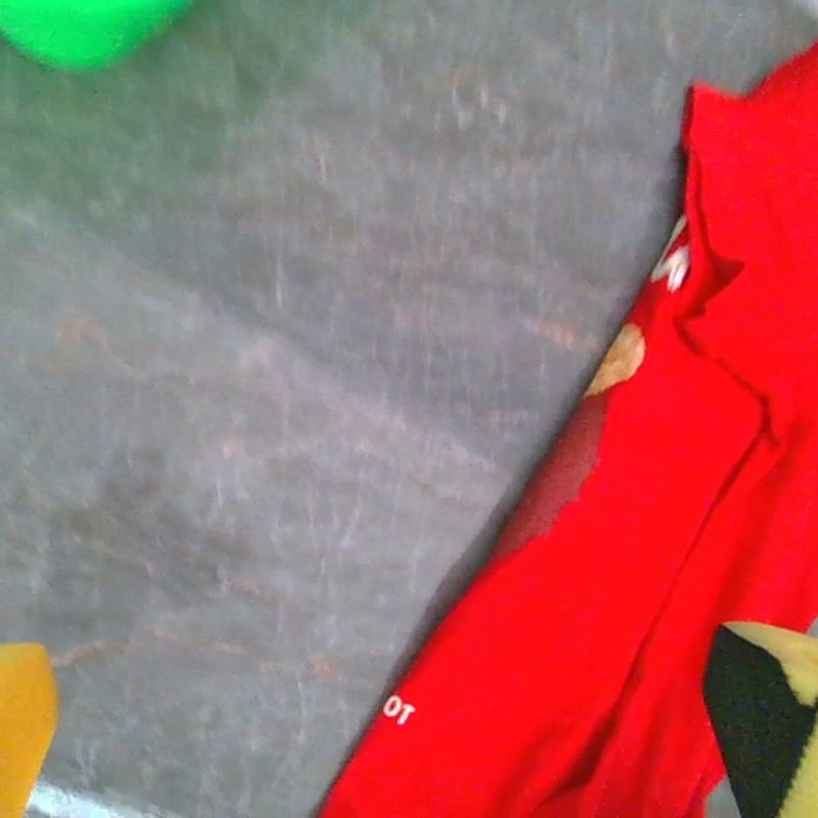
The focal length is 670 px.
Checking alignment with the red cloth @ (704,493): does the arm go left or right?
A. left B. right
B

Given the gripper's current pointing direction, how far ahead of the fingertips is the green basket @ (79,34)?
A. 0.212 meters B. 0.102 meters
A

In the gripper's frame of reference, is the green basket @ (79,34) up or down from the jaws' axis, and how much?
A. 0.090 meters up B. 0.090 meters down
A

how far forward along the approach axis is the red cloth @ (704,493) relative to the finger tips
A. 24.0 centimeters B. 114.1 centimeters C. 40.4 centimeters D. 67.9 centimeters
A

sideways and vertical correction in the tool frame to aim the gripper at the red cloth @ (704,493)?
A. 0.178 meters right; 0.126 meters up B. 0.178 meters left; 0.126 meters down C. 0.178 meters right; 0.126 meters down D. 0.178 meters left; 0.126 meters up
C

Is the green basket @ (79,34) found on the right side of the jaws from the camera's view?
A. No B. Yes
A

